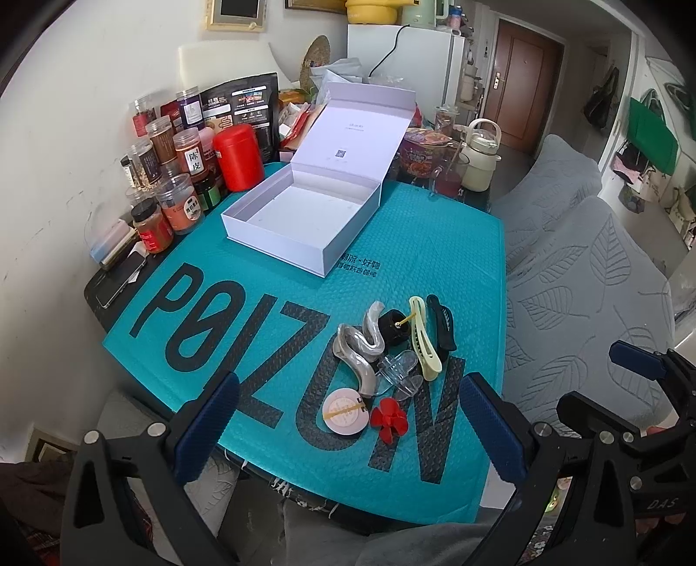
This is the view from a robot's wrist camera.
The distance between the lens and the spot at pixel (266, 382) is 314 mm.
The distance between the lens and the spot at pixel (205, 431) is 75 mm.
The distance between the lens and the spot at pixel (443, 281) is 414 mm.
The distance between the lens and the spot at pixel (306, 513) is 239 mm.
